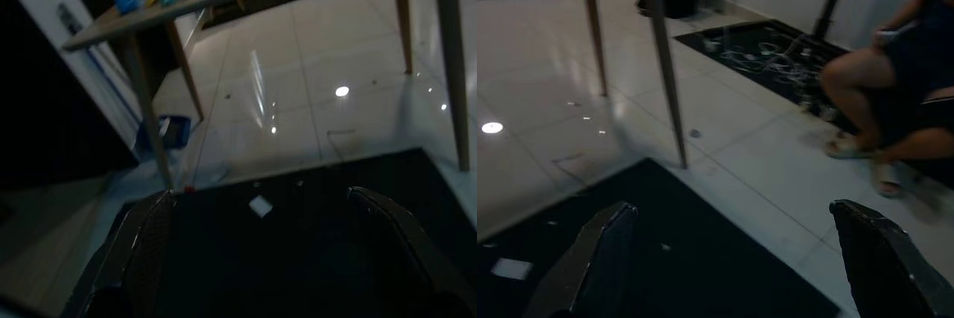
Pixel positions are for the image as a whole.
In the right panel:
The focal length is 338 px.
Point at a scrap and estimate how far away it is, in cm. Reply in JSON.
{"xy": [512, 270], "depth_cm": 87.6}
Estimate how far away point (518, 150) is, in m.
1.21
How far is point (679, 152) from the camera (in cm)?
121.5
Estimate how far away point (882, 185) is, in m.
1.34
